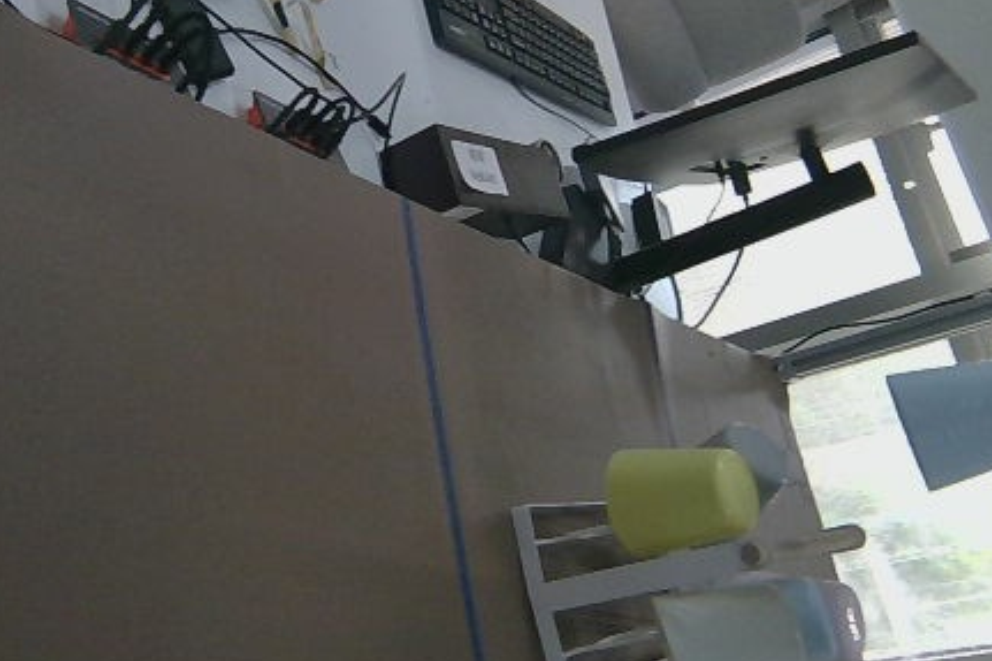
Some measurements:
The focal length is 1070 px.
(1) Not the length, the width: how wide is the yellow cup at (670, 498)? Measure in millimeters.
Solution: Side to side, the width of the yellow cup at (670, 498) is about 65 mm.
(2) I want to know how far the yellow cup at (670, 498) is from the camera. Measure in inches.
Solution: The yellow cup at (670, 498) lies at roughly 29 in from the camera.
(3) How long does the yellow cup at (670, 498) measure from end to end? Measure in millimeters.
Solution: The real-world length of the yellow cup at (670, 498) comes to approximately 100 mm.
